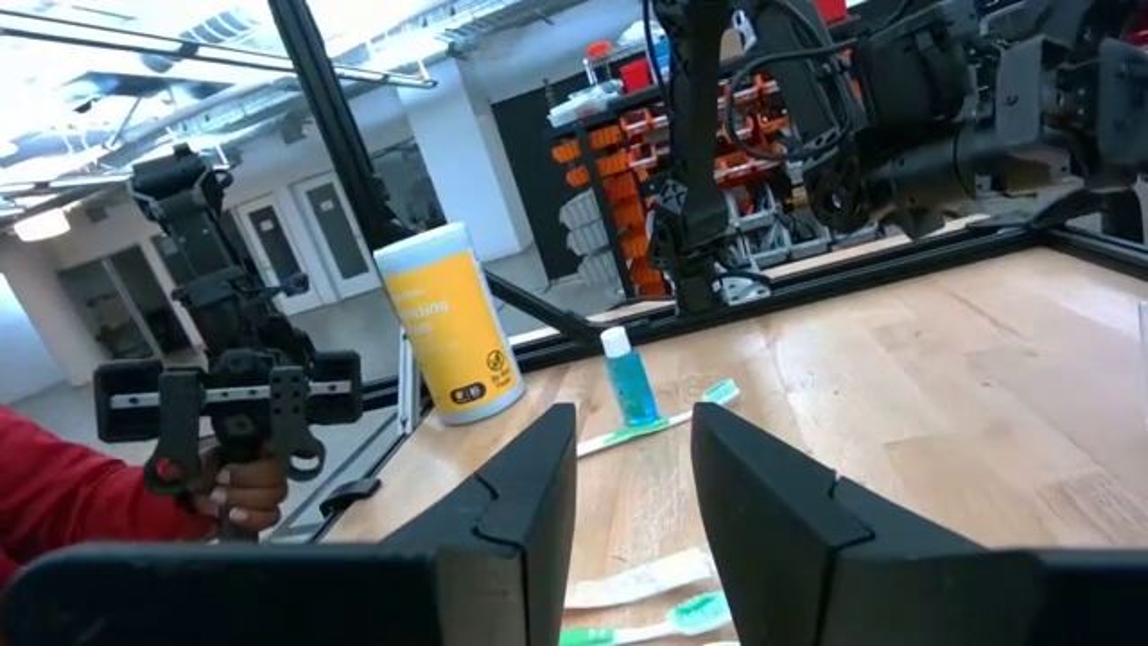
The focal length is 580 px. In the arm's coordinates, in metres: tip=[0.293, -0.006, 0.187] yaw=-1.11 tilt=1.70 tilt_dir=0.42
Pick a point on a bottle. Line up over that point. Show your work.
Bottle: pixel (626, 381)
Going straight down, the gripper lands: below the picture
Gap right in the picture: about 0.001 m
Gap up in the picture: about 0.388 m
Picture right, in the arm's axes = (cos(yaw), sin(yaw)) = (cos(-1.11), sin(-1.11)) = (0.445, -0.896)
Picture up, in the arm's axes = (-sin(yaw), cos(yaw)) = (0.896, 0.445)
Move = gap right * picture right + gap up * picture up = 0.001 * (0.445, -0.896) + 0.388 * (0.896, 0.445) = (0.348, 0.172) m
New position = tip + move = (0.293, -0.006) + (0.348, 0.172) = (0.641, 0.166) m
Length of the move = sqrt(0.348^2 + 0.172^2) = 0.388 m
Lined up already (within 0.02 m)? 0.388 >= 0.02, so no
